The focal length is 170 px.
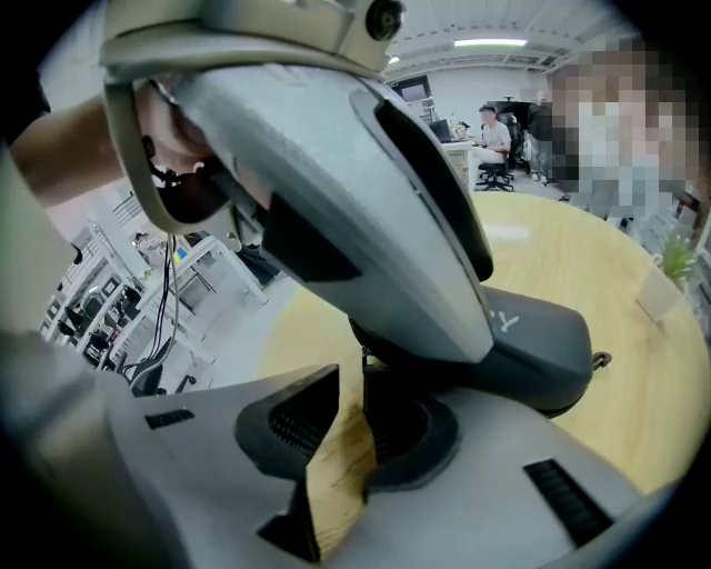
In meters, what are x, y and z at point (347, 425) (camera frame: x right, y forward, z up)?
(-0.004, 0.095, -0.097)

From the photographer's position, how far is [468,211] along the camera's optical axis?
0.260 feet

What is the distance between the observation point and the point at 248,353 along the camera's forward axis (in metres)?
1.215

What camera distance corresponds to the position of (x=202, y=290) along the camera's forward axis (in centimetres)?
233.4

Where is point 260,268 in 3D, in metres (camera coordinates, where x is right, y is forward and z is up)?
(-0.976, 1.625, 0.157)

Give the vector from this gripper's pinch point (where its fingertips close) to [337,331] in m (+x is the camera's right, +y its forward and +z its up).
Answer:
(-0.009, 0.053, 0.006)

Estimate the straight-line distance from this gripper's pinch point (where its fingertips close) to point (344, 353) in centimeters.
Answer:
3.3

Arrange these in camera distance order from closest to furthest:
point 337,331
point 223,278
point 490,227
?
point 337,331
point 490,227
point 223,278

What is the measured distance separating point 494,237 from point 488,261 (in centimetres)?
14.6

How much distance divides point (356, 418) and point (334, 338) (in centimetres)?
7.3

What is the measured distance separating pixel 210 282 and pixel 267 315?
1.926 meters

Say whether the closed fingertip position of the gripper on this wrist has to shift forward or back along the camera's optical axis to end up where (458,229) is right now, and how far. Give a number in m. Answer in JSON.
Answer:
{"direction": "back", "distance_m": 0.020}

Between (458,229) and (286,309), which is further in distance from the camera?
(286,309)

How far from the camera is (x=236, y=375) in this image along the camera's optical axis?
109.0 centimetres

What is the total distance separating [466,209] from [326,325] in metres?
0.155

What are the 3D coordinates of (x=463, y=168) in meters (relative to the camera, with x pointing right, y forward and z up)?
(1.697, 1.997, 1.769)

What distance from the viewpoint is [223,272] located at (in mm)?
2644

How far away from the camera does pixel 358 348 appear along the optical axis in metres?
0.138

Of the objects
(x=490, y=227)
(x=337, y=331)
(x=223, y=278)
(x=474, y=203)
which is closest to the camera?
(x=337, y=331)

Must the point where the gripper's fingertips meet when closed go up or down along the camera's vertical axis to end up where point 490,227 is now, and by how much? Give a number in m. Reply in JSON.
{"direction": "up", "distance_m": 0.135}

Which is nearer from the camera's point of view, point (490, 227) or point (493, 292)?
point (493, 292)

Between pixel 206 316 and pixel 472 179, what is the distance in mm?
3907

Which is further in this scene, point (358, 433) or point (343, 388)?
point (343, 388)

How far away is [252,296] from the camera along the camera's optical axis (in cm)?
180.3

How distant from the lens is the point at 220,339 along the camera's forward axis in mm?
1422

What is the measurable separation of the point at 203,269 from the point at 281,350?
3.503 metres

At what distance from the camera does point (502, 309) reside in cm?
7.5
